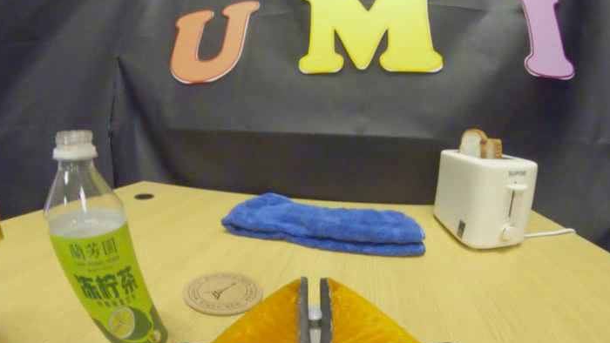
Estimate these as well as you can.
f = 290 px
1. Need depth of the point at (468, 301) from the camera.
0.253 m
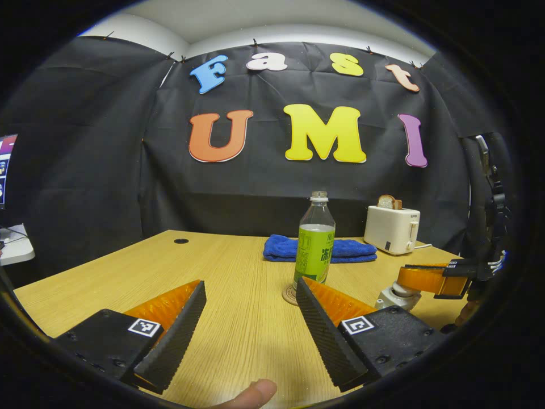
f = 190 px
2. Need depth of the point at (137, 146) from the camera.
0.603 m
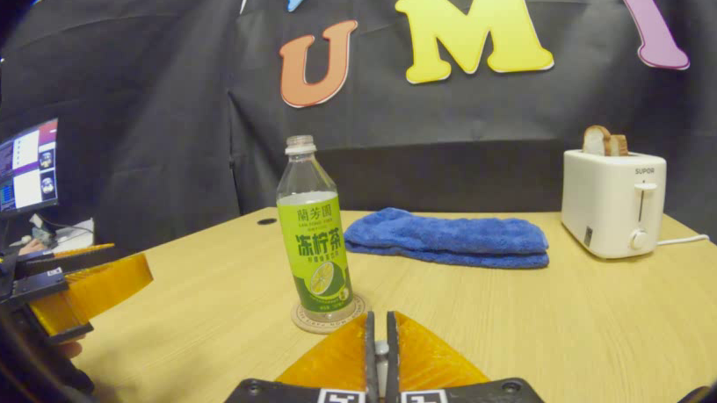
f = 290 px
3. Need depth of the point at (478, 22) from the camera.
0.504 m
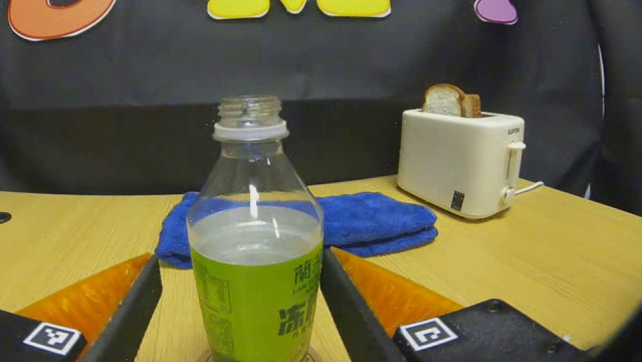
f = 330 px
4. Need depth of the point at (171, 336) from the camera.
0.213 m
